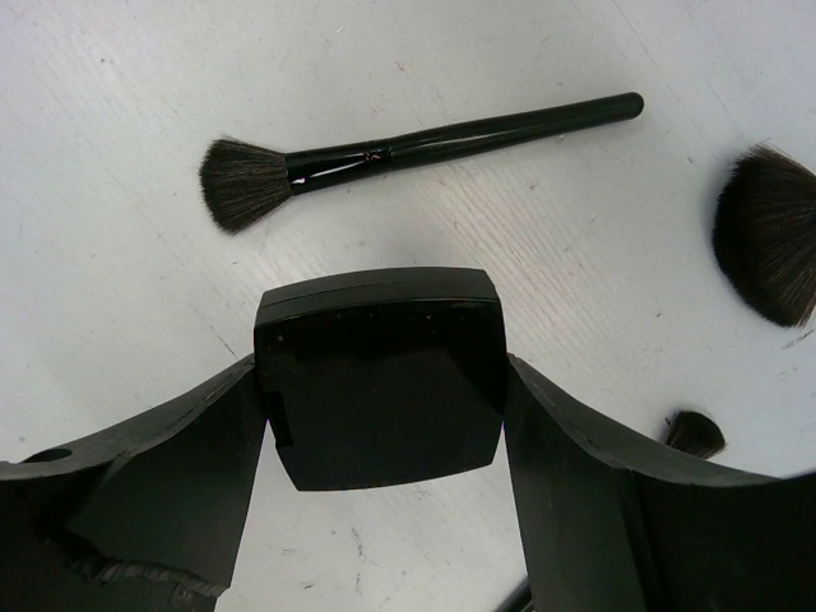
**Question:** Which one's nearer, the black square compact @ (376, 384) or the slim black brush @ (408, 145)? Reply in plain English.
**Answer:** The closer one is the black square compact.

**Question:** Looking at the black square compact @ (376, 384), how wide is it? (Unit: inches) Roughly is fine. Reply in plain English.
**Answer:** That'd be about 3 inches.

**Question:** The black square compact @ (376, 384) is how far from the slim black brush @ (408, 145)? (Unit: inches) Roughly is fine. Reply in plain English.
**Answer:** Around 5 inches.

